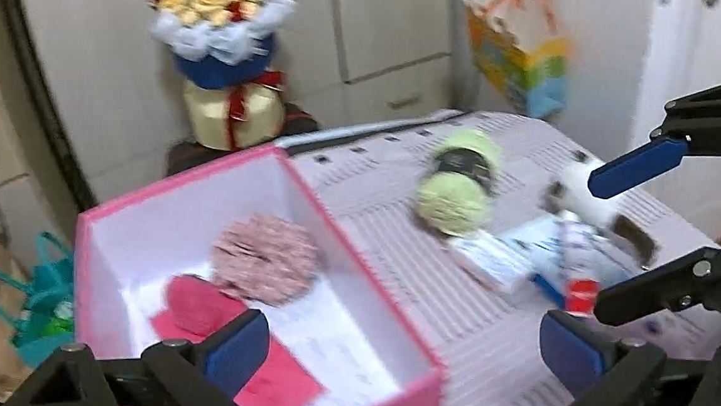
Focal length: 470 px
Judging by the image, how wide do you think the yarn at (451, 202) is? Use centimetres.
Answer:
I'd say 6.4 cm.
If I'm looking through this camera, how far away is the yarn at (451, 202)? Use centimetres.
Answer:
44.0 cm, roughly.
